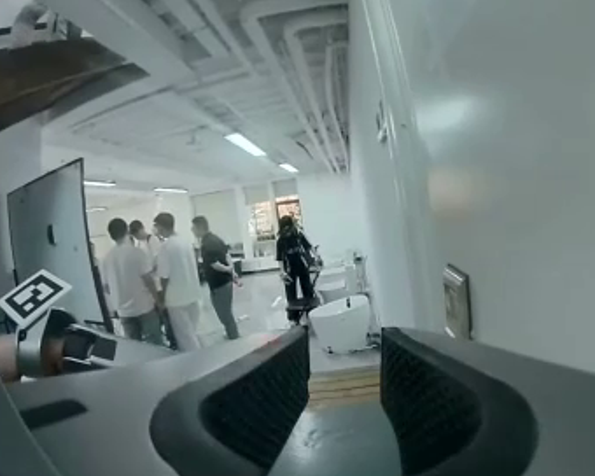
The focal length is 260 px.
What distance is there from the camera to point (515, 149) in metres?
0.15

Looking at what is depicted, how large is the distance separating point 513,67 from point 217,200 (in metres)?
5.00

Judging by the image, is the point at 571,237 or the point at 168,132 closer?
the point at 571,237

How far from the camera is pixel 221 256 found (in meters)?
3.11

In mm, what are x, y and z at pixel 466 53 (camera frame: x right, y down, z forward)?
(154, -170, 177)

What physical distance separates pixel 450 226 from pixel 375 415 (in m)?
1.65

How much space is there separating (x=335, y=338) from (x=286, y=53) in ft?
8.56

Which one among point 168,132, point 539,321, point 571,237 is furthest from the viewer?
point 168,132

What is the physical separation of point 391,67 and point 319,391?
2.23m

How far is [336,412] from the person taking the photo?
1.64 meters

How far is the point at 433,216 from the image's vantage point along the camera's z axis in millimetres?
394

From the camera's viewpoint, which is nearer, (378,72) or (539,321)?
(539,321)

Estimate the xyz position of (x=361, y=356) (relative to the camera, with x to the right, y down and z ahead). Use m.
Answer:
(0.619, 1.223, 2.596)

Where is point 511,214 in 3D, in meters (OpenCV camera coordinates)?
(0.174, -0.014, 0.174)

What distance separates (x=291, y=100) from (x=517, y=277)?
7.380 ft

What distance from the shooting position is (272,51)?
1.33 m

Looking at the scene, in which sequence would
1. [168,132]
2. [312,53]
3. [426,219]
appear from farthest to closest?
[168,132] → [312,53] → [426,219]

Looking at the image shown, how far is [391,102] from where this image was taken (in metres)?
0.45

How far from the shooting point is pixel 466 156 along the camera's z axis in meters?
0.24

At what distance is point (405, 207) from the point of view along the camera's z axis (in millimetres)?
480

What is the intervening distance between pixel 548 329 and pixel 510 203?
0.10 metres

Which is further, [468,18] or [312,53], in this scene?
[312,53]

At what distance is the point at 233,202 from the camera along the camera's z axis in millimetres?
4780
